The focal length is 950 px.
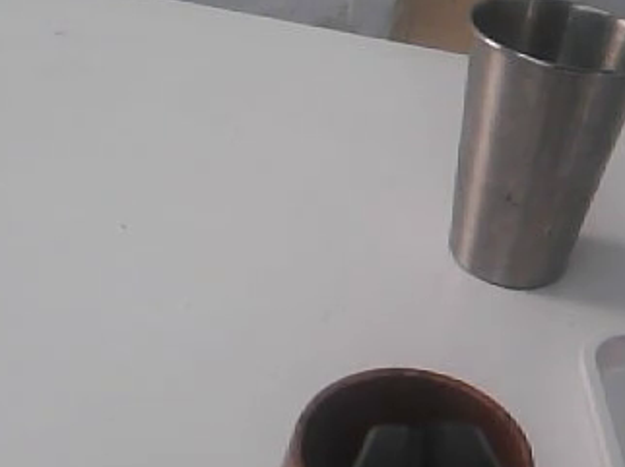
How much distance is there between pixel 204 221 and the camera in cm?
49.0

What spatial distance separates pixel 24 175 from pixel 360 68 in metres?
0.27

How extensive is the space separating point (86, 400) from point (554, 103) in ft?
0.73

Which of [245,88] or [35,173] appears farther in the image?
[245,88]

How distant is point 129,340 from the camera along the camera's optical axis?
1.338ft

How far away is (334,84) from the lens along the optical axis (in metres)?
0.66

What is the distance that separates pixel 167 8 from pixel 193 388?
431 mm

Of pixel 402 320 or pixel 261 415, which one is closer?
pixel 261 415

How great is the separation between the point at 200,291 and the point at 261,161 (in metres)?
0.13

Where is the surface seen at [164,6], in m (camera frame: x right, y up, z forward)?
(-0.112, 0.174, 0.746)

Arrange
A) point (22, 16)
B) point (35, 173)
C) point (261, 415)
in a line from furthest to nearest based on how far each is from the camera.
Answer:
point (22, 16)
point (35, 173)
point (261, 415)

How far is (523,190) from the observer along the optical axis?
429mm

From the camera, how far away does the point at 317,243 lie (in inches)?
19.10

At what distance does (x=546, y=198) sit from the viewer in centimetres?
43.0

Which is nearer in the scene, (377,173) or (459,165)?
(459,165)

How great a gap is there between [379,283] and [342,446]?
17.6cm

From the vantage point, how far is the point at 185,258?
46.2 centimetres

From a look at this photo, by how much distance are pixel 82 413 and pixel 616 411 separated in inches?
8.44

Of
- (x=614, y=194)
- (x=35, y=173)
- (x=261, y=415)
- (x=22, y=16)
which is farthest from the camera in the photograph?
(x=22, y=16)

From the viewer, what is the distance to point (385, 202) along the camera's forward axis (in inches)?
20.74

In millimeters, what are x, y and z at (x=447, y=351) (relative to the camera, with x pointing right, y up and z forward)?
(60, -53, 419)

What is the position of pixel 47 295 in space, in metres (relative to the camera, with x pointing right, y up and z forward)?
(-0.113, -0.027, 0.428)

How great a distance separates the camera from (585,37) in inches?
17.83
